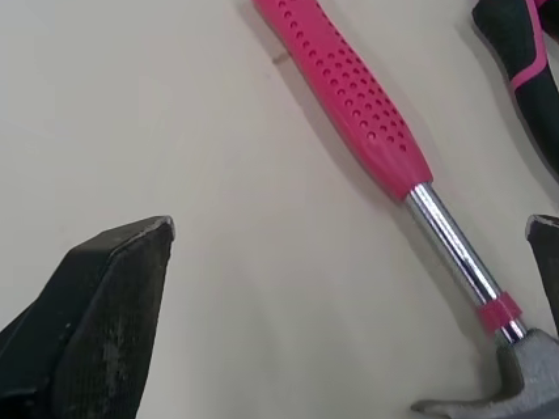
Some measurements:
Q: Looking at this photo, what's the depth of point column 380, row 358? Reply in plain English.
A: Roughly 6 inches.
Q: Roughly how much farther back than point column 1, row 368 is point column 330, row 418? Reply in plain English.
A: Point column 330, row 418 is farther by 4 inches.
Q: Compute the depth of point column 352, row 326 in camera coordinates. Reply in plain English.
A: Estimated at 6 inches.
